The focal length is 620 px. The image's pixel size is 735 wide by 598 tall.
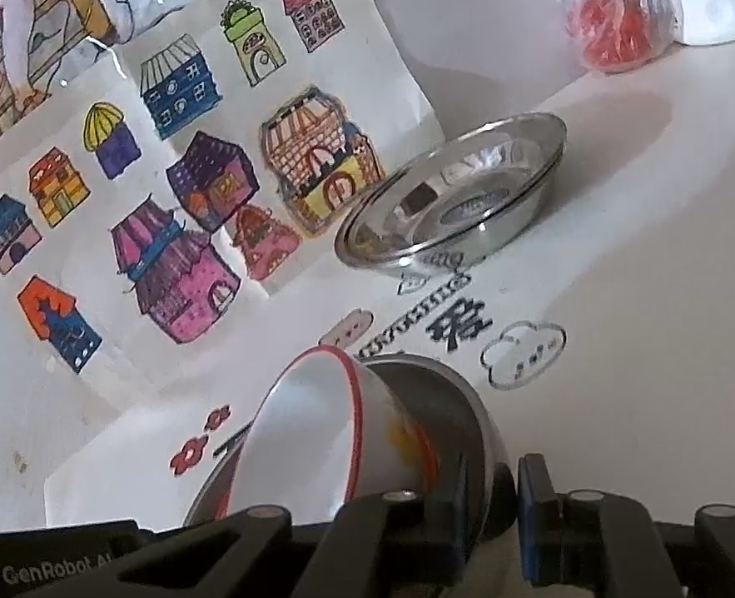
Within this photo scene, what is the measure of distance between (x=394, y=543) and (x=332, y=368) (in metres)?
0.082

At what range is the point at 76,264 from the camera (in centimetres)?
43.0

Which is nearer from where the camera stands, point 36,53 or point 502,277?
point 502,277

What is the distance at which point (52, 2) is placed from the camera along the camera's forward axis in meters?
0.367

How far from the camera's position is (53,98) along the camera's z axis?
0.390 m

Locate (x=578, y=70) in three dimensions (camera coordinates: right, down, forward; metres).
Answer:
(0.185, -0.211, 0.513)

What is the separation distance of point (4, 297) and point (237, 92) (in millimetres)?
235

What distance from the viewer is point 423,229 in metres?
0.404

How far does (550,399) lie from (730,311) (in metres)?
0.081

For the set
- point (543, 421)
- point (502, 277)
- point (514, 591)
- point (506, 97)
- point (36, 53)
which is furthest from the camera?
point (506, 97)

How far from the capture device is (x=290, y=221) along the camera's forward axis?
0.472 metres

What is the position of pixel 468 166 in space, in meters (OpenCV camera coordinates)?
(0.069, -0.094, 0.425)

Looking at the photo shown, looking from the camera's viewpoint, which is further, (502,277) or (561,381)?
(502,277)

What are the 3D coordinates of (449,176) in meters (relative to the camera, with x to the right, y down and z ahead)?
(0.057, -0.086, 0.429)

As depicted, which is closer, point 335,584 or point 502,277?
point 335,584

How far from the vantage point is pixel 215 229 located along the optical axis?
45.5cm

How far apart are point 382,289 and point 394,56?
0.656 ft

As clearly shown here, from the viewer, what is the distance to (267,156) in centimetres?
45.7

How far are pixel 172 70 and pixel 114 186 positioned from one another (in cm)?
9.3

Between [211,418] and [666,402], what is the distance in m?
0.279

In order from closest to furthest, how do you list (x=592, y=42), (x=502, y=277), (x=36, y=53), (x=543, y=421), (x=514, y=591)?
(x=514, y=591) → (x=543, y=421) → (x=502, y=277) → (x=36, y=53) → (x=592, y=42)

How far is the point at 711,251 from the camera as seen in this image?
0.808 ft

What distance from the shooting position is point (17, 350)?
0.431 metres
